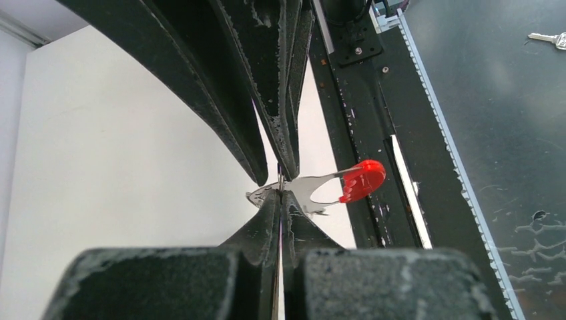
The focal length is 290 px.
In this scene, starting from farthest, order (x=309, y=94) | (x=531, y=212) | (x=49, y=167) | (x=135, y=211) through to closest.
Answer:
(x=49, y=167)
(x=135, y=211)
(x=309, y=94)
(x=531, y=212)

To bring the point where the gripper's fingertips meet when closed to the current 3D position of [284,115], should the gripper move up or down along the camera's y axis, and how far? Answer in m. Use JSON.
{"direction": "up", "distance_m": 0.035}

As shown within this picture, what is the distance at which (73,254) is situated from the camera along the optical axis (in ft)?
1.764

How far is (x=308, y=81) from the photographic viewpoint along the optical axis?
0.487 metres

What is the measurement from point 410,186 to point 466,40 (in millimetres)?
235

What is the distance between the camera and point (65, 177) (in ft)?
1.950

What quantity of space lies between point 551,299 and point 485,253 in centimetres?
7.3

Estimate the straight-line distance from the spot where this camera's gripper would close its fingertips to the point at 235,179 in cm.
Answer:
33.8

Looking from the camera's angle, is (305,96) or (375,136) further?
(305,96)

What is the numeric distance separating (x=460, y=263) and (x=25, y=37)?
105.2cm

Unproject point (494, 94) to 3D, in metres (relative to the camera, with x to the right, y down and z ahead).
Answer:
(0.288, -0.092, 0.389)

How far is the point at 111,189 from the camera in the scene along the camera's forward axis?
0.550 meters

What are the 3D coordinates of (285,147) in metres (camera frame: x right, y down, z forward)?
(0.000, -0.006, 0.120)

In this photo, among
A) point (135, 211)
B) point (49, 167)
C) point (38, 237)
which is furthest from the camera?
point (49, 167)

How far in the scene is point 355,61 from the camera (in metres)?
0.458

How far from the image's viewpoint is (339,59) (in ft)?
1.535

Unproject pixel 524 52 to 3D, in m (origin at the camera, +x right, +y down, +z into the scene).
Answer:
(0.331, -0.150, 0.391)

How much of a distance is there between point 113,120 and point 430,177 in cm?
60.2

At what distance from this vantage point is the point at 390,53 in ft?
1.471

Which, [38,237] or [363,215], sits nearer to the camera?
[363,215]

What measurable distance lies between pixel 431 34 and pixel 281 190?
0.426 m

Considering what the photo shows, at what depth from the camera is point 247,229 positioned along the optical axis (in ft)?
0.304

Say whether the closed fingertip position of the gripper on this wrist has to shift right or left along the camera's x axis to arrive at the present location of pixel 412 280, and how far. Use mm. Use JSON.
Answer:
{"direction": "right", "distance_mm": 16}

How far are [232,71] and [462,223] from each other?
14.75 inches

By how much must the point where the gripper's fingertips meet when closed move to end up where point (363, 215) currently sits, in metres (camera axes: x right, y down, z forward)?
(0.114, 0.060, 0.259)

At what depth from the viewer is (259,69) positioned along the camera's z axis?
0.299ft
